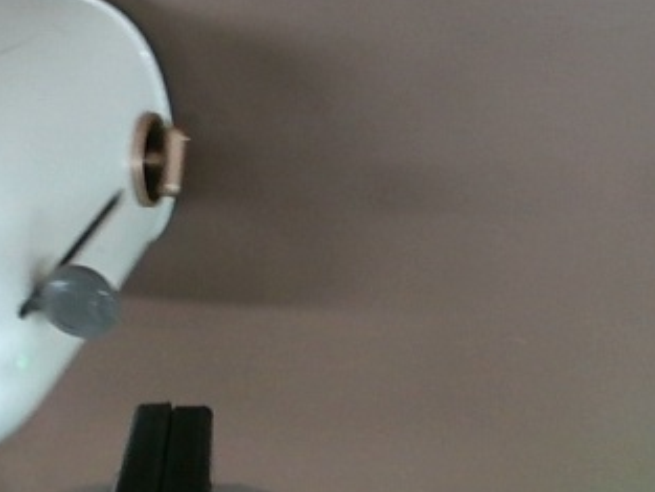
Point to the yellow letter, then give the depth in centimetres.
I can't answer that: there isn't a yellow letter in the photo.
How far would I have to move to get from the surface at (538, 3) to the surface at (183, 336) in a straight line? No need to be exact.
My estimate is 24 cm.
Find the small tan dial. Give the pixel, then the depth in centimetres.
(160, 160), 32 cm
